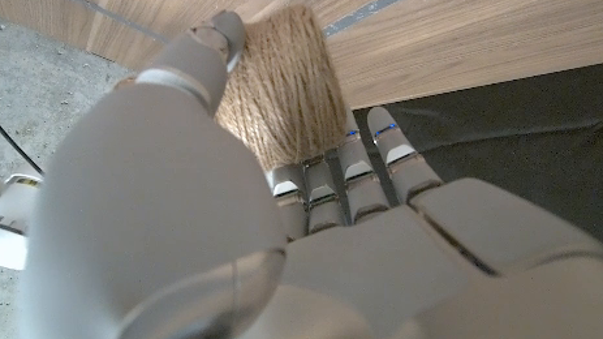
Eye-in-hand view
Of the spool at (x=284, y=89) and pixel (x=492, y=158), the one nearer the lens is the spool at (x=284, y=89).
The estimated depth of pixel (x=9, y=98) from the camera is 0.531 m.
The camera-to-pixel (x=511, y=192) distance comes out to 0.443 m.
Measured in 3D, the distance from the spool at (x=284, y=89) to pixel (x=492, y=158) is 0.458 m.
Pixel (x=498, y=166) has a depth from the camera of 0.462 m.
